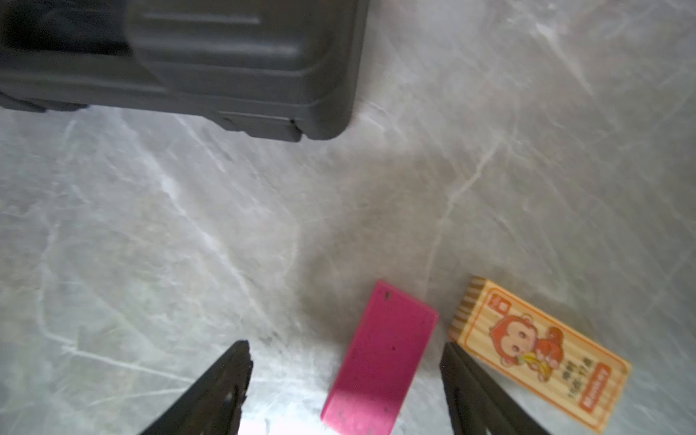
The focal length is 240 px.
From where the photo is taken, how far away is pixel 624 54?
12.2cm

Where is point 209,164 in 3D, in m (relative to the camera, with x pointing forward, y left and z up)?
(0.139, 0.077, 0.027)

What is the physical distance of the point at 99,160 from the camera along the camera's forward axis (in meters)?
0.15

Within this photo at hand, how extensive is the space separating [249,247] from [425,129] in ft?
0.36

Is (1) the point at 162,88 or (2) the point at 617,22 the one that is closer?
(1) the point at 162,88

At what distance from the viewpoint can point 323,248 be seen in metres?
0.13

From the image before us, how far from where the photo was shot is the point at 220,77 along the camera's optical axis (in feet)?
0.28

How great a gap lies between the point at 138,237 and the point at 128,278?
0.02 meters

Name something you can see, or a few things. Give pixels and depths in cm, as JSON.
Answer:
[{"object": "loose magenta block", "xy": [380, 360], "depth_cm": 10.4}, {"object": "monkey-printed block", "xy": [538, 357], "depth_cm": 9.8}]

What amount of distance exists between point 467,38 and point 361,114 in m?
0.07

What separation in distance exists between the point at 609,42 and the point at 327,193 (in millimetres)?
160

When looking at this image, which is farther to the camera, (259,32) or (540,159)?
(540,159)

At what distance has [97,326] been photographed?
0.442 ft

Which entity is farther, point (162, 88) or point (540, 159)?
point (540, 159)

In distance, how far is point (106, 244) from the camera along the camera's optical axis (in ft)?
0.46

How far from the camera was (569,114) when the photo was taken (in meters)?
0.12

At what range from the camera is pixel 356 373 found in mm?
104

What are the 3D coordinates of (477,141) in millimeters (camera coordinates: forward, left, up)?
(125, -67, 36)
